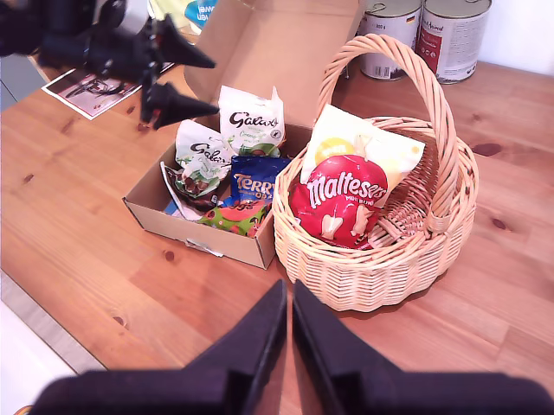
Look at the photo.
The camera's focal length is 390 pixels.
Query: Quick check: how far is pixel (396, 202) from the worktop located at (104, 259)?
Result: ~400 mm.
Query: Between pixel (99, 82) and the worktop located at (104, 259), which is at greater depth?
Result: Pixel (99, 82).
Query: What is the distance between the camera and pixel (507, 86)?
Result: ~656 mm.
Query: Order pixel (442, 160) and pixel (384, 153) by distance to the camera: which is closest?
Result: Pixel (442, 160).
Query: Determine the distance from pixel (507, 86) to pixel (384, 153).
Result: ~385 mm.
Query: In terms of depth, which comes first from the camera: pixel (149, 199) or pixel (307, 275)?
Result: Pixel (307, 275).
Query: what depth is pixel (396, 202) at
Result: ~510 mm.
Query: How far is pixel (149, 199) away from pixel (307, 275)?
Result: ~280 mm.
